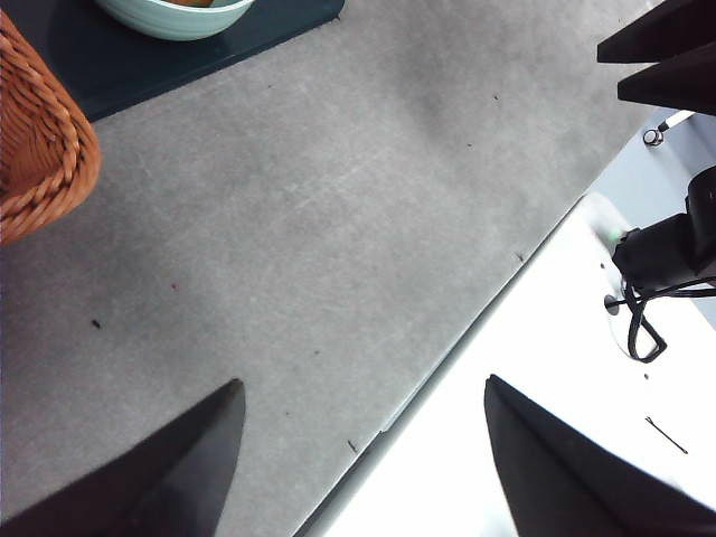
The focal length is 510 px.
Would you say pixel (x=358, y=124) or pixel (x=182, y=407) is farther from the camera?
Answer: Pixel (x=358, y=124)
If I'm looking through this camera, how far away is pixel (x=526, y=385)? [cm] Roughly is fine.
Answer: Approximately 39 centimeters
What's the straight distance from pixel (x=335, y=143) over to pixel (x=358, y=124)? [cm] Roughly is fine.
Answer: Approximately 3 centimeters
